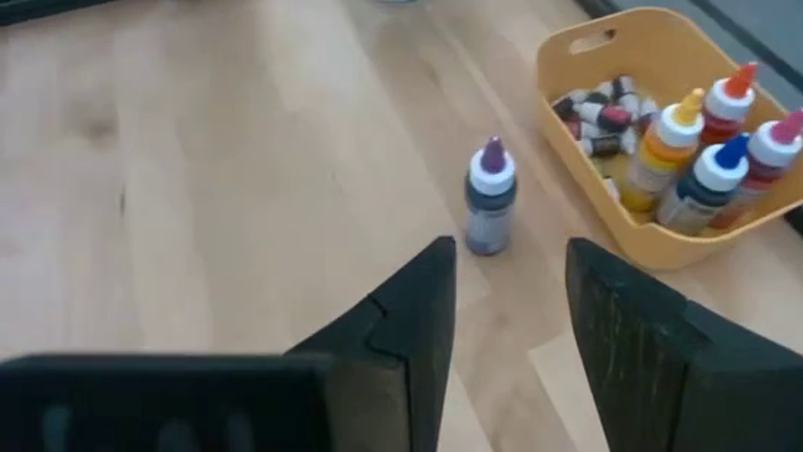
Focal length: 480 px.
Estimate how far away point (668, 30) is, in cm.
41.0
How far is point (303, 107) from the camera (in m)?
0.446
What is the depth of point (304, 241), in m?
0.370
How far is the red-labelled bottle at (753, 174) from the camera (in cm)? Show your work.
True span ≈ 10.0 cm
Opposite edges: (715, 227), (801, 109)
Apparent span = √((801 − 715)² + (227 − 109)²) = 146 px
Depth = focal length × true span ÷ apparent span = 480 × 10.0 ÷ 146 = 32.9 cm
